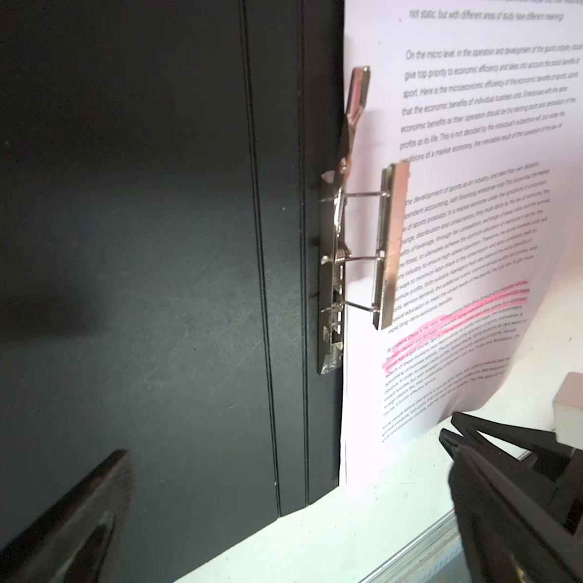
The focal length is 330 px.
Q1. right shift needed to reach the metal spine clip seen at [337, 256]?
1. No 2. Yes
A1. 2

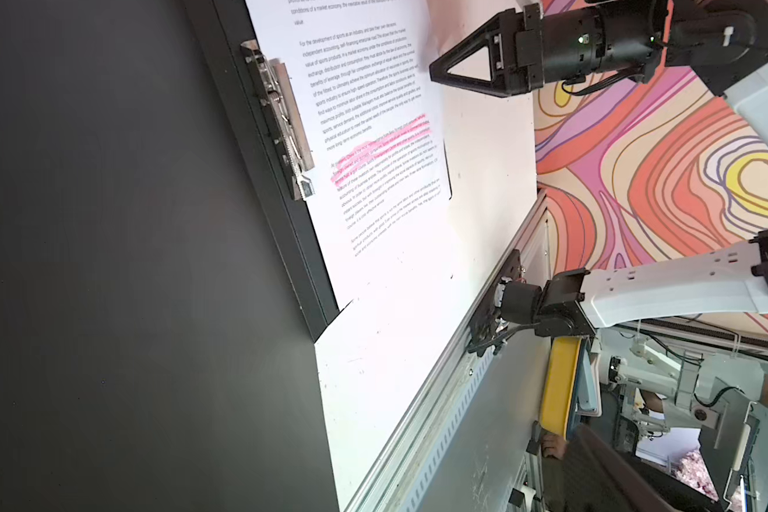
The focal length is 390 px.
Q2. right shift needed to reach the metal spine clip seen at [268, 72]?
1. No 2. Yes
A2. 1

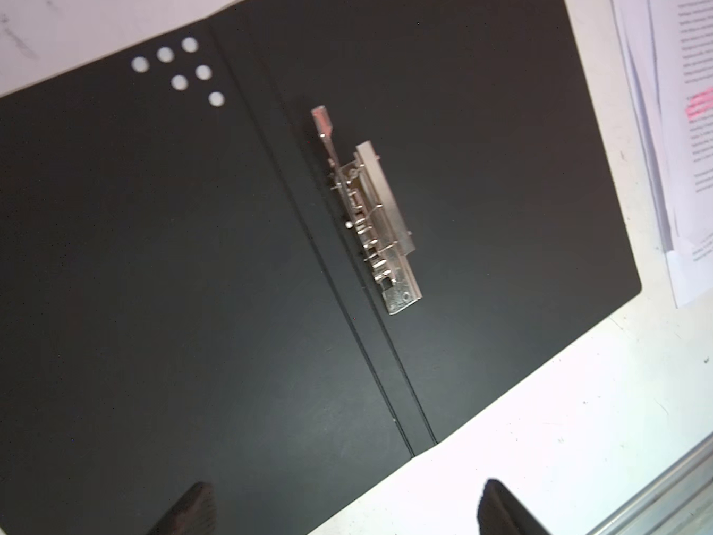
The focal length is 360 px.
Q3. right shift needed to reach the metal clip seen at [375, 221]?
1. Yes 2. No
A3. 1

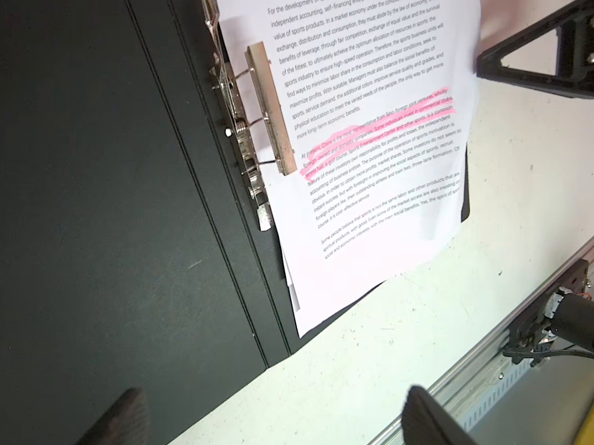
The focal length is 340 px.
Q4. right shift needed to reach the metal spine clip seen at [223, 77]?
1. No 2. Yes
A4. 1

